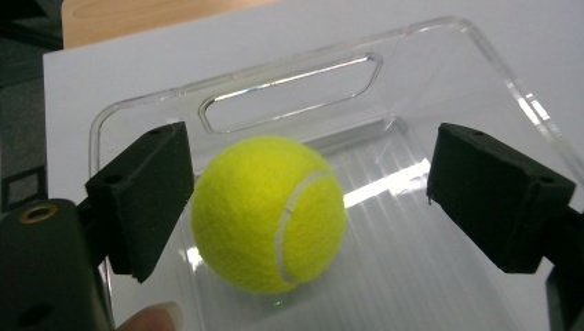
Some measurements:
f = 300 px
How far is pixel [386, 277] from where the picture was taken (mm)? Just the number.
149

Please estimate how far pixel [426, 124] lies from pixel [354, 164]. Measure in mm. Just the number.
55

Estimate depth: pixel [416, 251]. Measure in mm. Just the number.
154

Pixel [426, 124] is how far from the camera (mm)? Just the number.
186

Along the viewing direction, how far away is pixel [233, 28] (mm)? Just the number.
228

